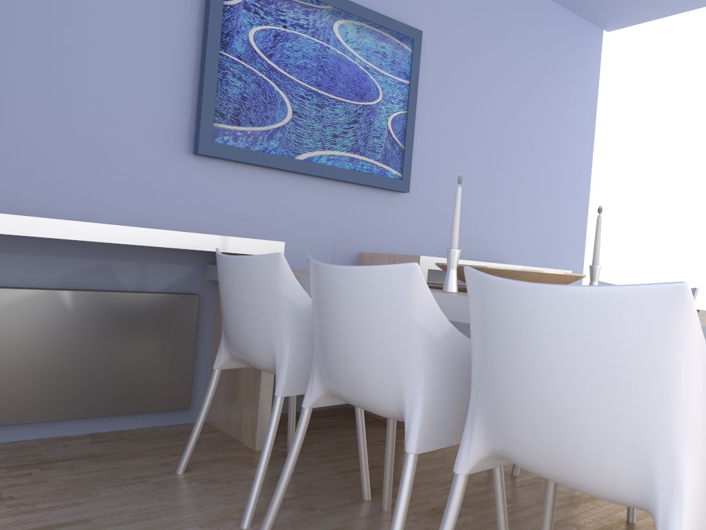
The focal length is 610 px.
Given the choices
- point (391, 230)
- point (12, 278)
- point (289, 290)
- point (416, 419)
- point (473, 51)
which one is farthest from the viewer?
point (473, 51)

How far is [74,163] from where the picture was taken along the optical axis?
7.86 ft

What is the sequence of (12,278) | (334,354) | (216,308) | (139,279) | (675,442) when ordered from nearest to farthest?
(675,442) → (334,354) → (12,278) → (139,279) → (216,308)

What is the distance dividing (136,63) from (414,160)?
1605 millimetres

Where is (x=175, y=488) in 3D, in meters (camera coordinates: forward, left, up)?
(1.99, 0.58, -0.73)

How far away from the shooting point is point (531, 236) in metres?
4.23

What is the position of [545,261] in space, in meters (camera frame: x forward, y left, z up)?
(4.35, -1.37, 0.02)

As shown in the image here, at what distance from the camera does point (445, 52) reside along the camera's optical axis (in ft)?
11.9

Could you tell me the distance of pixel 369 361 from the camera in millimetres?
1451

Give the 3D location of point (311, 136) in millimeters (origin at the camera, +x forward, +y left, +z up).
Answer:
(2990, 201, 629)

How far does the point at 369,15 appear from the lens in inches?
125

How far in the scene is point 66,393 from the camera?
2.35m

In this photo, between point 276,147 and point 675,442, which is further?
point 276,147

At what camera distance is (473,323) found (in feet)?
4.00

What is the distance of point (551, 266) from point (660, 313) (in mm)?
3608

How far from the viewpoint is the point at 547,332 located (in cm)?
103

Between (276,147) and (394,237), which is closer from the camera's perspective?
(276,147)

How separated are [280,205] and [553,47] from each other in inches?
98.6

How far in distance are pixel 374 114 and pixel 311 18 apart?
57cm

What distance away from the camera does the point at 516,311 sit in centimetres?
108

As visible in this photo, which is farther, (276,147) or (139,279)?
(276,147)

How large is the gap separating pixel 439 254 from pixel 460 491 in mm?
2505

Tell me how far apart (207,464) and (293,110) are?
164cm
